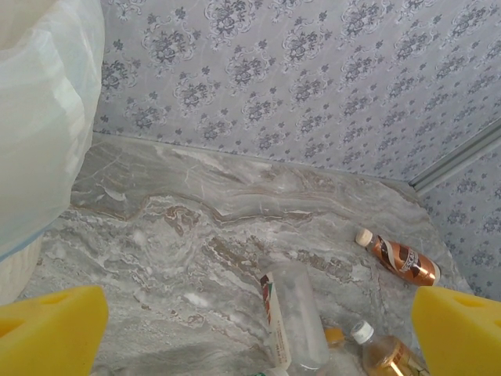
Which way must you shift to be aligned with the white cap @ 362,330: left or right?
right
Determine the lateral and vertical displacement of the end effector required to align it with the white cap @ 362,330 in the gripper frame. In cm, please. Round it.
16 cm to the right; 32 cm down
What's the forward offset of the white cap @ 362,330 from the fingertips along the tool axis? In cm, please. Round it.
25 cm
